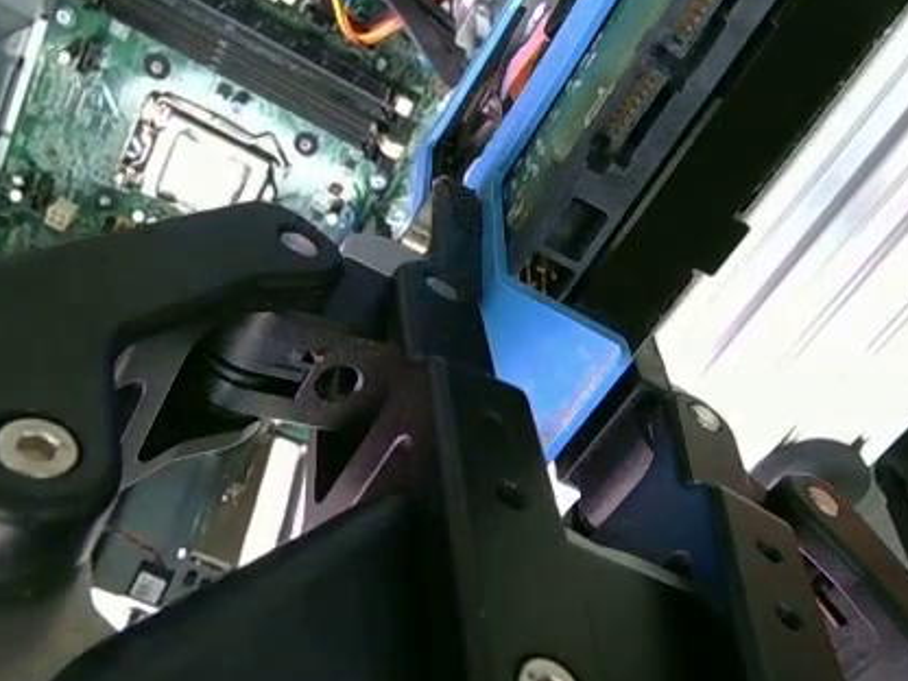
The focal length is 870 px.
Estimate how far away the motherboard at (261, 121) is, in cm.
39.4
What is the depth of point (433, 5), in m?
0.328
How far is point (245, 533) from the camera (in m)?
0.424
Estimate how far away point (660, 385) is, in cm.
13.2
